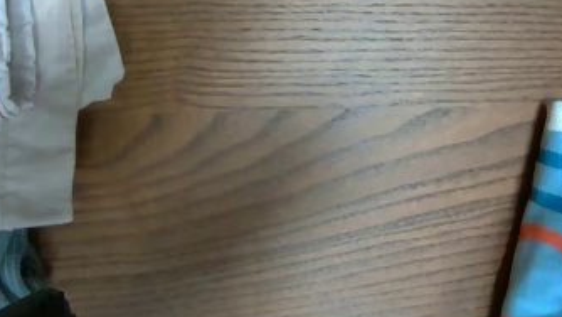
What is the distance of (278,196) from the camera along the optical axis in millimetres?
283

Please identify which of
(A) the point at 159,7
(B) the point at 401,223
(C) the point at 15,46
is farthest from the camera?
(B) the point at 401,223

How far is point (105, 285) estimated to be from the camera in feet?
0.938

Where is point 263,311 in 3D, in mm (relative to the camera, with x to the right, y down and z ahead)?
(-8, 79, 292)

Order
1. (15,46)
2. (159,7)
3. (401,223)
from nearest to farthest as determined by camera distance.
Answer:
(15,46)
(159,7)
(401,223)

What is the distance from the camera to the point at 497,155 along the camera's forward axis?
28.4 cm

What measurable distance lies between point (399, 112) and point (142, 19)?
0.445 ft

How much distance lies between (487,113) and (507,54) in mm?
33

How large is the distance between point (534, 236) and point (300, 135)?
0.426 ft

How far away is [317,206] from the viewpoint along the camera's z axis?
284mm

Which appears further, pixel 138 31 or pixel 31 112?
pixel 138 31

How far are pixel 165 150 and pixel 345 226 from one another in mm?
99

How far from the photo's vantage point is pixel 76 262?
0.930ft

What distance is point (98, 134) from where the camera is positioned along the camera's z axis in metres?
0.274

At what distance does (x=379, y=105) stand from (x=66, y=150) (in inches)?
5.83

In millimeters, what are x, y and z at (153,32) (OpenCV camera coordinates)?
(-61, -61, 268)

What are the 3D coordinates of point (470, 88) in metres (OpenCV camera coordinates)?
(0.100, -0.037, 0.278)

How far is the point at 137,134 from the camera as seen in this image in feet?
0.903

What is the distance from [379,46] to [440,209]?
0.303 ft

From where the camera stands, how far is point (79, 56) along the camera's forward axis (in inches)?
9.71

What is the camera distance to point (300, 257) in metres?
0.288

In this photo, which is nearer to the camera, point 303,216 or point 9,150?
point 9,150

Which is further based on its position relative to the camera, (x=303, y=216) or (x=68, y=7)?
(x=303, y=216)
